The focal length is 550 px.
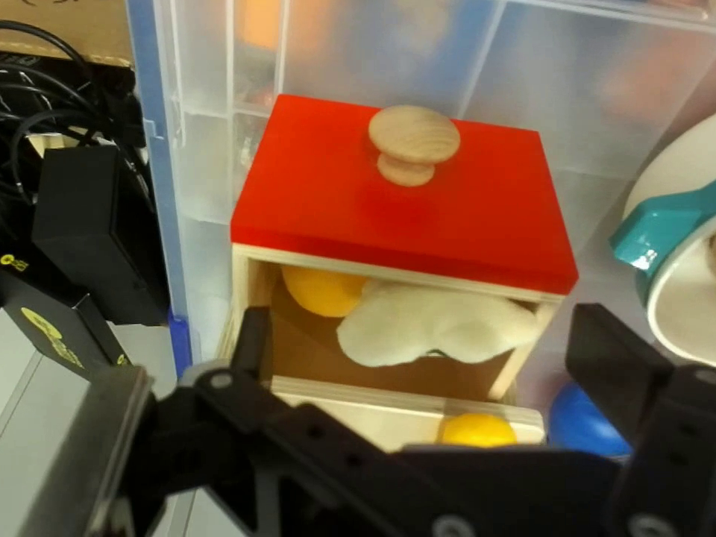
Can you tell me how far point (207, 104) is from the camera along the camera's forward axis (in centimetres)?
25.4

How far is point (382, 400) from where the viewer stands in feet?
0.749

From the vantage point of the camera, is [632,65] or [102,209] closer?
[632,65]

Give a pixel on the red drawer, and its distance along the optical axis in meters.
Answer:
(400, 230), 0.189 meters

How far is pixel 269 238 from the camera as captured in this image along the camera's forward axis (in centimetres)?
18.1

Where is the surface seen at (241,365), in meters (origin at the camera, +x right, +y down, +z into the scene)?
(-0.026, 0.022, 0.121)

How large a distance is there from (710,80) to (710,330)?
111mm

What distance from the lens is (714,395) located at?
11.4cm

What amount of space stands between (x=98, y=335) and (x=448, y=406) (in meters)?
0.382

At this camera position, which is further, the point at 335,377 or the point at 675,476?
the point at 335,377

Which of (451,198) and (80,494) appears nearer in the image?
(80,494)

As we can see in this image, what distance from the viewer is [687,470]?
0.086 metres

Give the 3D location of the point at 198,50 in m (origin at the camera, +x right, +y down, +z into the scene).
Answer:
(-0.069, -0.095, 0.234)

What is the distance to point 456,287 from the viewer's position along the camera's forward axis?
0.187 meters

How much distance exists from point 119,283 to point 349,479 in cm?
43.5

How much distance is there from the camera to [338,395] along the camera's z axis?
227 mm

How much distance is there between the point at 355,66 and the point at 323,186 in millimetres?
72

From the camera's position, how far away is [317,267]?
18.6cm
